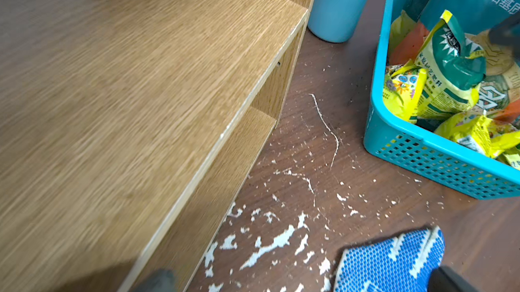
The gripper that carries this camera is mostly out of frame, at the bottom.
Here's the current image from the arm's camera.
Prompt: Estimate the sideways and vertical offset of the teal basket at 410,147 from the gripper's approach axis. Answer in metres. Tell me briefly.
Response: You'd move 0.140 m right and 0.076 m down.

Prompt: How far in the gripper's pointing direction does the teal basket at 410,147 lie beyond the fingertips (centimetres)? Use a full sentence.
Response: The approach depth from the fingertips to the teal basket at 410,147 is about 22.0 cm.

